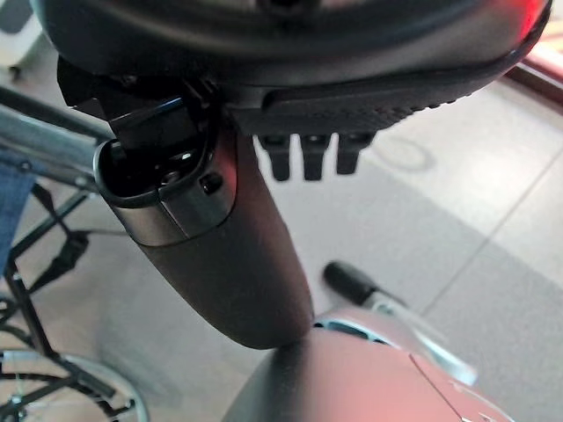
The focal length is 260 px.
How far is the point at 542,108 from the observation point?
558 millimetres

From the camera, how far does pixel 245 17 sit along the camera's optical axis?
0.122ft

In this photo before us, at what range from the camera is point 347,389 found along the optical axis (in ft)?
0.242

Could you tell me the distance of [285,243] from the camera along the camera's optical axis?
82mm

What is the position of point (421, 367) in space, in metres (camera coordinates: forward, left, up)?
(0.128, -0.070, -0.073)

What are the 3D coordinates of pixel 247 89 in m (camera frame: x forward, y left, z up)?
(0.049, 0.006, 0.024)

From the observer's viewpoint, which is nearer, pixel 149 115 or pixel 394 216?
pixel 149 115

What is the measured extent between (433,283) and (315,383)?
1.984 feet

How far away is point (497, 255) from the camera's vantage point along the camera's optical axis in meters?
0.560

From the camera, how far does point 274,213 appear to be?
0.077 meters

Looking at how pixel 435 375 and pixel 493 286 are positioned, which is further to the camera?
pixel 493 286

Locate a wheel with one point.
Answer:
(53, 386)

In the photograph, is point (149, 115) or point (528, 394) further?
point (528, 394)

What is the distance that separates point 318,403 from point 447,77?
0.249 feet

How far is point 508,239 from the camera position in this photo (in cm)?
56.0

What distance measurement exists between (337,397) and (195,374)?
2.403 feet

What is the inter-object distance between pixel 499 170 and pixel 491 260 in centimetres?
19.4

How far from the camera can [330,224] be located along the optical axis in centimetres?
59.1
